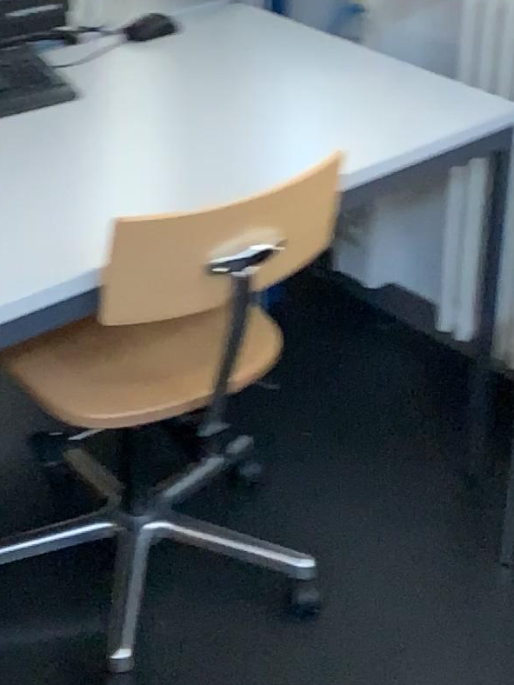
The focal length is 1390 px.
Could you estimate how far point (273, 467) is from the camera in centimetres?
258

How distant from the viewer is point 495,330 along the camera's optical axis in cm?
263

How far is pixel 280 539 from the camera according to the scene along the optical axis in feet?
7.83

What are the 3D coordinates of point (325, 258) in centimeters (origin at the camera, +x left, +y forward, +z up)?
(-15, 310, 19)

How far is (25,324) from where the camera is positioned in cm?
171

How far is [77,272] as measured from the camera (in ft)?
5.68

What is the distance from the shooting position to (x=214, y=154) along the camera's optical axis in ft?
6.49

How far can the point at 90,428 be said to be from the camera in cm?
209

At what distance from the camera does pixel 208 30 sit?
2457 mm

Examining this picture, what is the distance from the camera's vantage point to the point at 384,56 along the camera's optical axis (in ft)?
8.65
